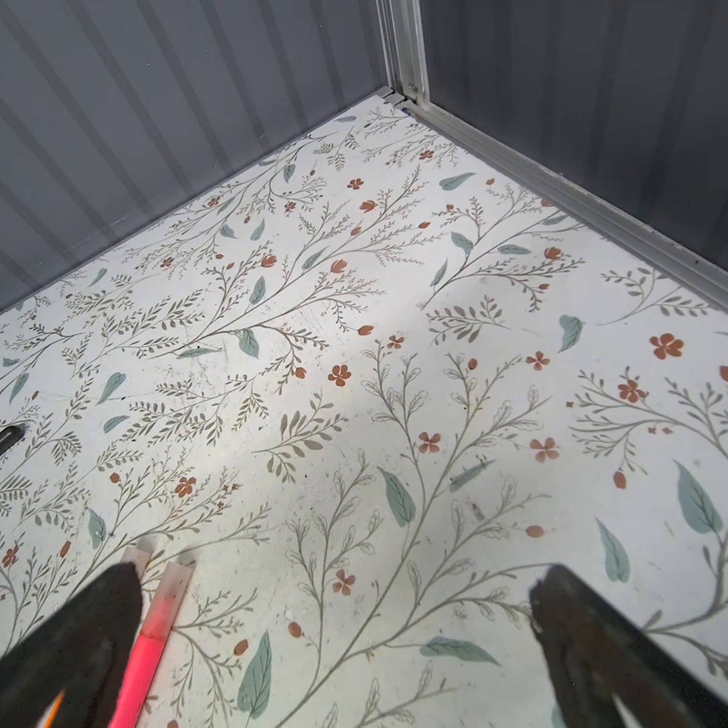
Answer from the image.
fingertip distance (the capped pink pen at (148, 650)) - 18.6cm
